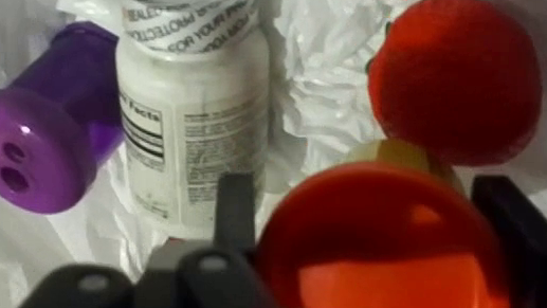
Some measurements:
> Taking depth into account, what's the distance between the point at [65, 31] and the red lid at [390, 282]? Reply in plain English.
161 mm or so.
> which is deeper the white bottle at [195, 123] or the red ball at [459, 79]
Reply in plain English.
The white bottle.
> So how far away from us is the point at [491, 265] in this picture? Reply in plain English.
It's roughly 150 mm from the lens.
> Not the pixel distance, the real one: how far is the white bottle at [195, 123] from the point at [172, 31]? Reply in plain English.
approx 28 mm
> Which is closest to the camera between the point at [188, 125] and the red lid at [390, 282]? Reply in plain English.
The red lid at [390, 282], I think.
